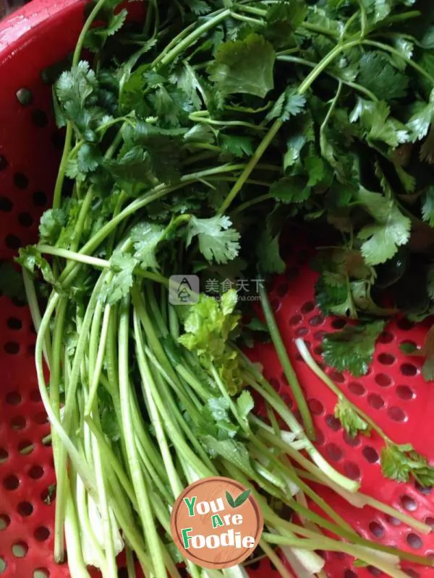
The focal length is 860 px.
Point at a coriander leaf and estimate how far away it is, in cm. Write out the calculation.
Pixel: (383, 228)
Edges: (380, 194), (383, 262)
Apparent span = √((383 − 380)² + (262 − 194)²) = 68 px
Actual span ≈ 4.0 cm
Depth = focal length × actual span ÷ apparent span = 860 × 4.0 ÷ 68 = 50.6 cm
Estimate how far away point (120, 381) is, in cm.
49.8
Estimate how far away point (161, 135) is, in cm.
47.5
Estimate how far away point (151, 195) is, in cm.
49.9
